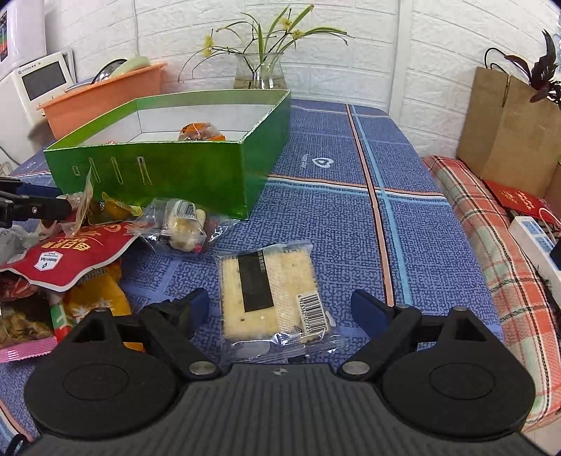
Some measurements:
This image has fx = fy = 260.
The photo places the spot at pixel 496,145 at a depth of 39.2 cm.
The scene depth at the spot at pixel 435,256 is 18.6 cm.
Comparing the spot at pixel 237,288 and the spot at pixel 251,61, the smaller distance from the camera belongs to the spot at pixel 237,288.
